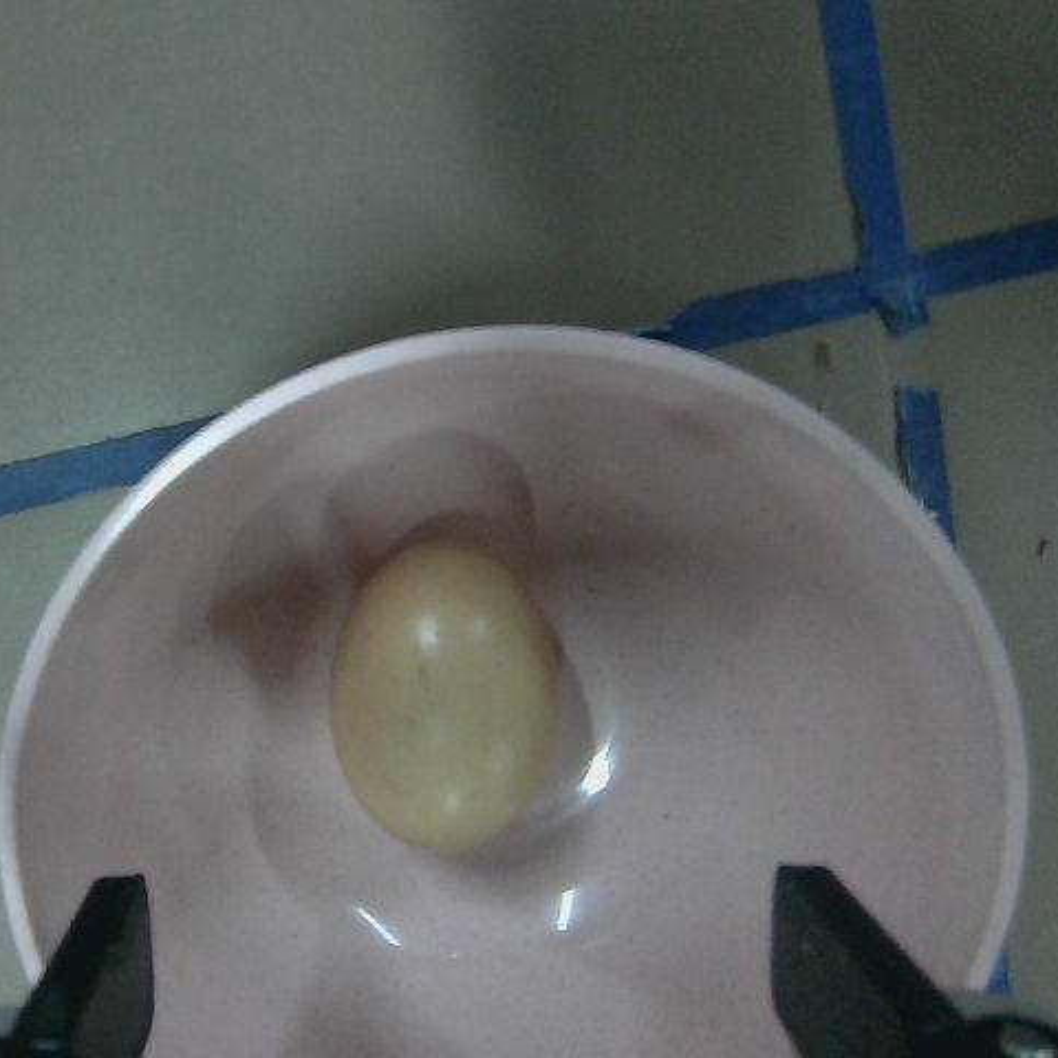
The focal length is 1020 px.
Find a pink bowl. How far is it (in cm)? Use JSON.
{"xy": [792, 693], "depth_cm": 18.7}
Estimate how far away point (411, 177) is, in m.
0.196
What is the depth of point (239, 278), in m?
0.200
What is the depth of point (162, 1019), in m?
0.173
